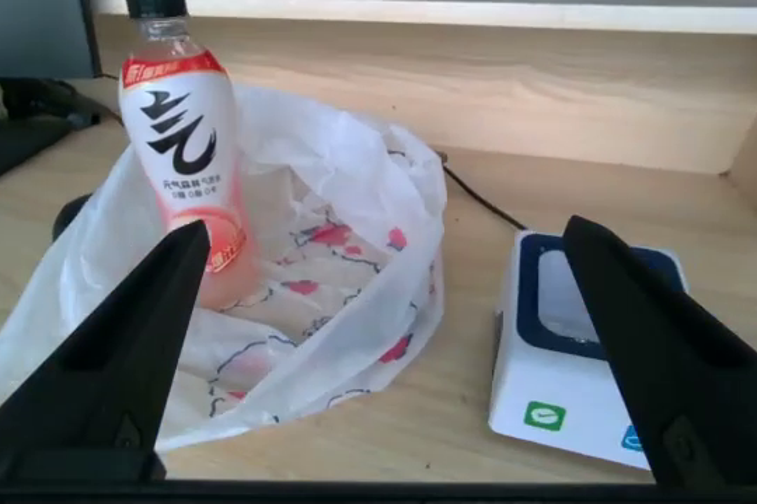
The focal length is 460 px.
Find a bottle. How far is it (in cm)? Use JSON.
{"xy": [178, 100], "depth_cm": 25.2}
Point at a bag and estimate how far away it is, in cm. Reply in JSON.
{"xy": [311, 343], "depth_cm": 26.5}
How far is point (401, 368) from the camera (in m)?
0.282
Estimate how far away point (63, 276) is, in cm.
29.4
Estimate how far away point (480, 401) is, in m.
0.273
